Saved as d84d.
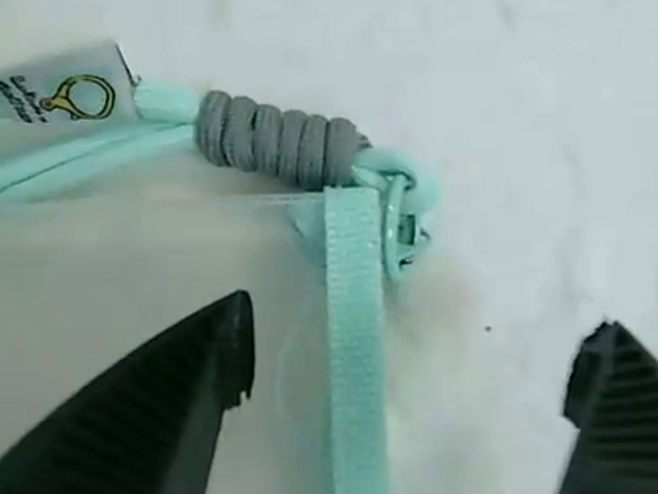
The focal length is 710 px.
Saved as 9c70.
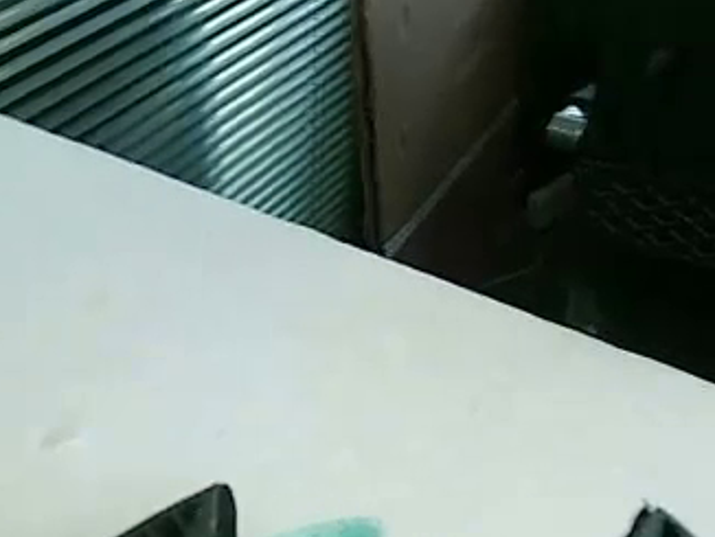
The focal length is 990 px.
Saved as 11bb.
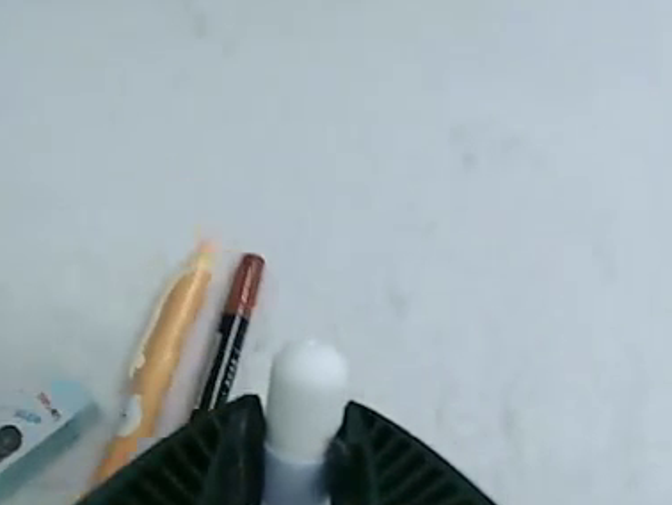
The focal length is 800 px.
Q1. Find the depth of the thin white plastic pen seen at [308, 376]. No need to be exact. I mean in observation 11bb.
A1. Roughly 13 centimeters.

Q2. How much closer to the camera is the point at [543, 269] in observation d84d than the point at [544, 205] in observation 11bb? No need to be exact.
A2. 13 centimeters.

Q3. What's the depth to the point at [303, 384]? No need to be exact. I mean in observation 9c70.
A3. Roughly 49 centimeters.

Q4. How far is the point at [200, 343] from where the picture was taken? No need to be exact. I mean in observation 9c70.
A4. Roughly 50 centimeters.

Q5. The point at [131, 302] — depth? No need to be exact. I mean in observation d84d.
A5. Roughly 15 centimeters.

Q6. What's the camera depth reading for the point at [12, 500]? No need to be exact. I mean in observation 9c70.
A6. Roughly 42 centimeters.

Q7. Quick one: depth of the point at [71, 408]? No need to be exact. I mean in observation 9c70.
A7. Roughly 47 centimeters.

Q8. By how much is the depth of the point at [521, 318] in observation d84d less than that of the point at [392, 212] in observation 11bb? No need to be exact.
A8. 13 centimeters.

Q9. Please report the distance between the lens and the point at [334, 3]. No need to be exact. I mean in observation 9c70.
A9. Roughly 121 centimeters.

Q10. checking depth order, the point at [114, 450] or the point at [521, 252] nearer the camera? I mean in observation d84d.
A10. The point at [114, 450].

